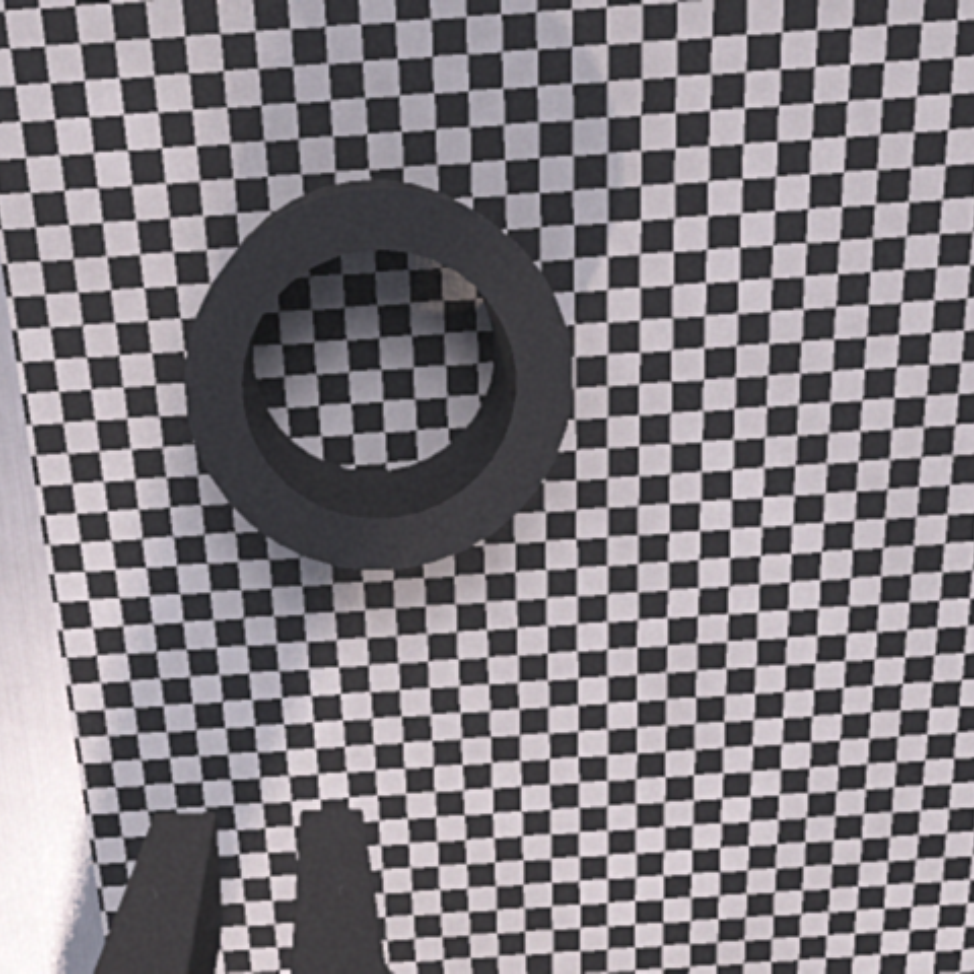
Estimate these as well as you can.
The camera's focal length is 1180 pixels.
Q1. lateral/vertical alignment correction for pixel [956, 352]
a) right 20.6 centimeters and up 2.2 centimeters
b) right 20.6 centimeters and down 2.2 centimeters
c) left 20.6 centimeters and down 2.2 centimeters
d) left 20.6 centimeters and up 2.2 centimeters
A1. a)

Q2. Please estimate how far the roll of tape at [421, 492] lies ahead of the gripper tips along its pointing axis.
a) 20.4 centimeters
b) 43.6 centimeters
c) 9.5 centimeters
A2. a)

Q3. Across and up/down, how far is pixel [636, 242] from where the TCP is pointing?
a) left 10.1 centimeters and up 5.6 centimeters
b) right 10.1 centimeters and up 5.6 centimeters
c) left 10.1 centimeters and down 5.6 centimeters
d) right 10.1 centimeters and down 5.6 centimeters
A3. b)

